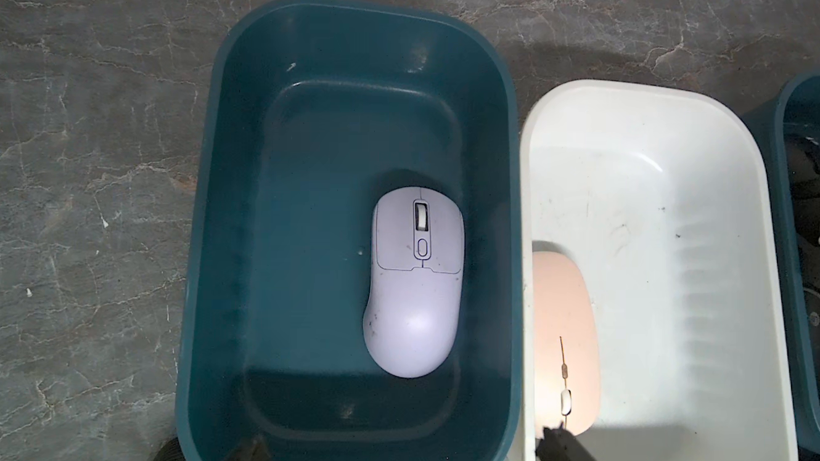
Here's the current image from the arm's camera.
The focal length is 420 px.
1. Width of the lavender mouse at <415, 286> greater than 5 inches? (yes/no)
no
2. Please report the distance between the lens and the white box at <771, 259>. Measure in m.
about 0.245 metres
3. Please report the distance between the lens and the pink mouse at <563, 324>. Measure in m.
about 0.260 metres
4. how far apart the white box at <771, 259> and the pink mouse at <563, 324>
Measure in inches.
about 4.9 inches
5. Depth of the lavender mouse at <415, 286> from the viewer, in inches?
about 9.4 inches
